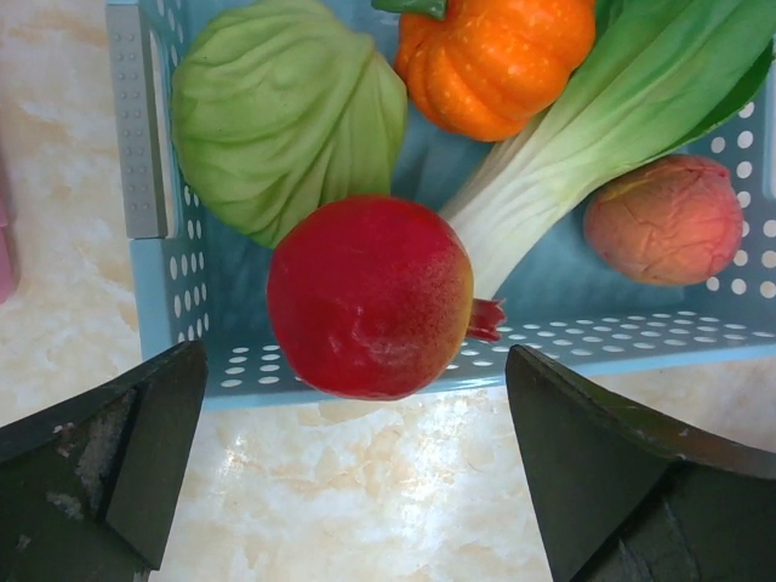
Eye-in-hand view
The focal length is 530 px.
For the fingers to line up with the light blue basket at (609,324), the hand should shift 5.2 in right.
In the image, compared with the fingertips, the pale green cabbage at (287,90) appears higher.
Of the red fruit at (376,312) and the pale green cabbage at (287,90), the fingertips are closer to the red fruit.
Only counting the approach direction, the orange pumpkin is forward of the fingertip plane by 4.1 in.
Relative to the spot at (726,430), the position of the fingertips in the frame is higher.
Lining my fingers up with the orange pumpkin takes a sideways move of 1.9 in right.
